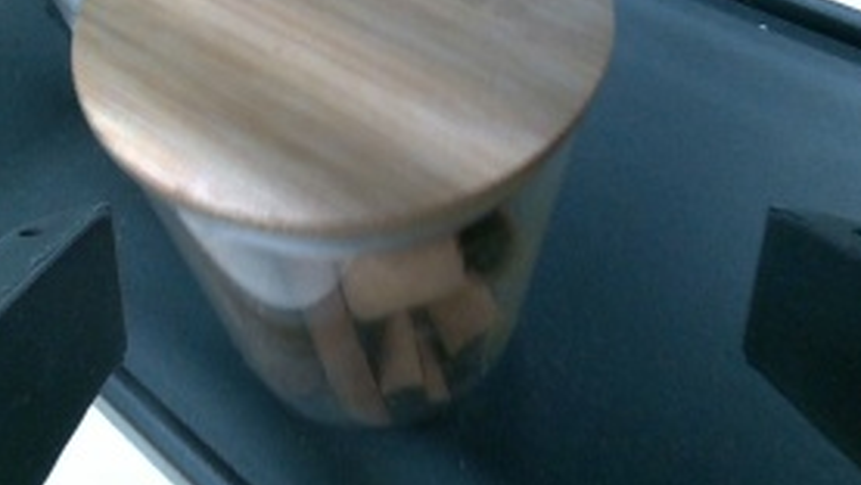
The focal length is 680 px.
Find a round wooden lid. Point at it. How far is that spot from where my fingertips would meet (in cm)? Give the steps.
Where the fingertips would meet: pixel (425, 225), depth ≈ 11.2 cm
Round wooden lid: pixel (346, 23), depth ≈ 8.3 cm
Ahead = object depth − fingertip depth = 8.3 − 11.2 = -2.9 cm
Right of the fingertips ≈ -1.2 cm
Down from the fingertips ≈ -2.7 cm
Distance = √(ahead² + right² + down²) = √((-2.9)² + (-1.2)² + (-2.7)²) = 4.1 cm
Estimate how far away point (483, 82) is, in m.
0.076
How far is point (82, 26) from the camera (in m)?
0.086
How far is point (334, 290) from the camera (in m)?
0.083
